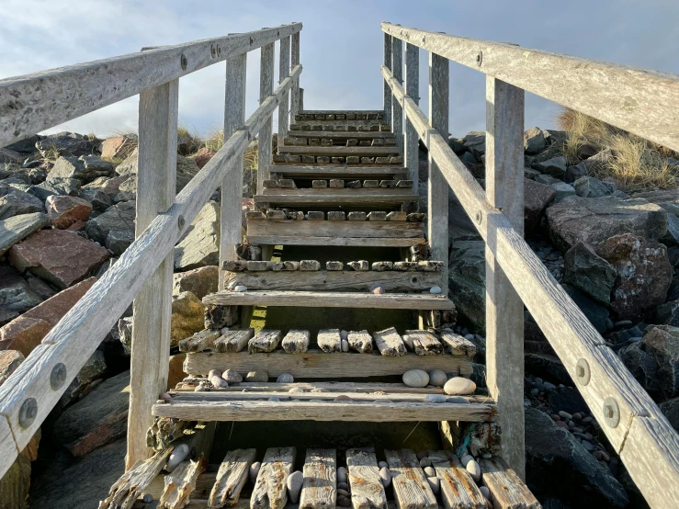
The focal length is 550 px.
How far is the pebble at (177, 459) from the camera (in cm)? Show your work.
Opposite edges: (166, 467), (188, 446)
True size: about 11.2 cm
Apparent size = sqrt((188 - 166)^2 + (467 - 446)^2) = 30 px
Distance = focal length * true size / apparent size = 550 * 11.2 / 30 = 205.3 cm
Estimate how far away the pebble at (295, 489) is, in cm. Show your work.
Opposite edges: (297, 470), (291, 503)
True size: about 10.7 cm
Apparent size = sqrt((297 - 291)^2 + (503 - 470)^2) = 34 px
Distance = focal length * true size / apparent size = 550 * 10.7 / 34 = 173.1 cm
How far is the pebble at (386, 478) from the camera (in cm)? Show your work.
Opposite edges: (382, 467), (388, 486)
True size: about 6.9 cm
Apparent size = sqrt((388 - 382)^2 + (486 - 467)^2) = 20 px
Distance = focal length * true size / apparent size = 550 * 6.9 / 20 = 189.8 cm
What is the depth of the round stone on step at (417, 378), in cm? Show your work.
Opposite edges: (402, 378), (429, 378)
True size: about 11.9 cm
Apparent size = 429 - 402 = 27 px
Distance = focal length * true size / apparent size = 550 * 11.9 / 27 = 242.4 cm
